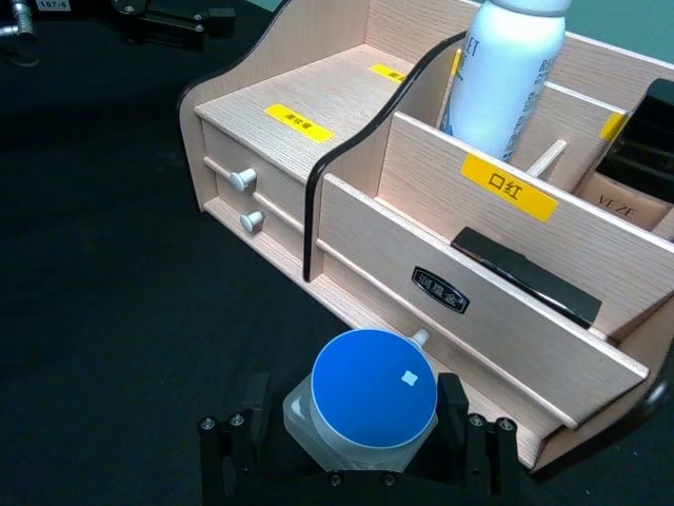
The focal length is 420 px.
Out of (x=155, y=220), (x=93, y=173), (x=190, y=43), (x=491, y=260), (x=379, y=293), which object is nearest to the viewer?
(x=491, y=260)

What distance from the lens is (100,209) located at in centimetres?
30.9

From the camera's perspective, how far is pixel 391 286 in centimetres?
22.0

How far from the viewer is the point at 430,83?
0.805 feet

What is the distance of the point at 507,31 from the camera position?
0.598 feet

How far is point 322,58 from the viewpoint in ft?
1.06

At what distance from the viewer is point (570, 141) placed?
231 millimetres

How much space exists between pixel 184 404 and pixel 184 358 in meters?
0.03

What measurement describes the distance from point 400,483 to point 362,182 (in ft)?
0.58

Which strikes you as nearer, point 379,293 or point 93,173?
point 379,293

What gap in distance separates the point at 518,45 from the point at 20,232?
32.9 centimetres

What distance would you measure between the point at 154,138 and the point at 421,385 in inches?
12.82

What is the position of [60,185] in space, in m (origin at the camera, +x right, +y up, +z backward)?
(-0.215, 0.054, -0.324)

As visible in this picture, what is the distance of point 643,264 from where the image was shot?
0.589 ft

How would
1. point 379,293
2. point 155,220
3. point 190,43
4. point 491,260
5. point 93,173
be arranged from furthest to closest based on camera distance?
point 93,173 > point 155,220 > point 190,43 > point 379,293 > point 491,260

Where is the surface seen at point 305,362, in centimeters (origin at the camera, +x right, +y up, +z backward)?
(-1.6, -6.2, -23.7)

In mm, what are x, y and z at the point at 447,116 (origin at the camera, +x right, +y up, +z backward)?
(63, 76, -229)

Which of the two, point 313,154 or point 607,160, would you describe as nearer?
point 607,160

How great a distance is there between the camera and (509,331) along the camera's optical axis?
180mm

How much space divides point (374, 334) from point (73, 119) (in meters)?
0.37

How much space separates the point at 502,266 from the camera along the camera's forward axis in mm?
212

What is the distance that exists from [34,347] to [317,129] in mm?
206

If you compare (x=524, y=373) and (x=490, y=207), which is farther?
(x=490, y=207)
